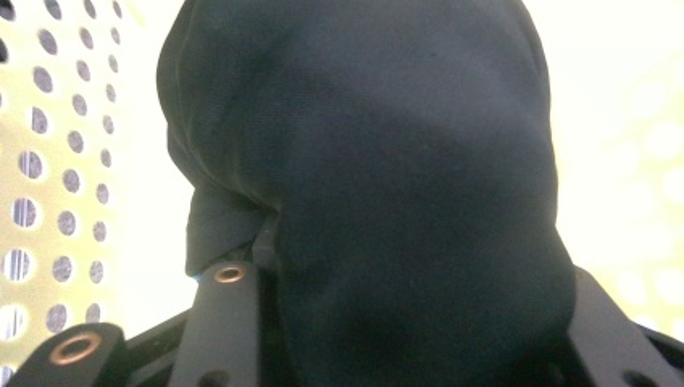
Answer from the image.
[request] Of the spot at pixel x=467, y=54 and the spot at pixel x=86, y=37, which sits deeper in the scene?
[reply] The spot at pixel x=86, y=37.
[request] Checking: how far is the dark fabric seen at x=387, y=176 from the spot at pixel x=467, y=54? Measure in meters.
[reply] Approximately 0.026 m.
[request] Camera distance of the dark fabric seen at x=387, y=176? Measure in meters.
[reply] Approximately 0.057 m.
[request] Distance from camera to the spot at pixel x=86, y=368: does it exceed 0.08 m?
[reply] No.
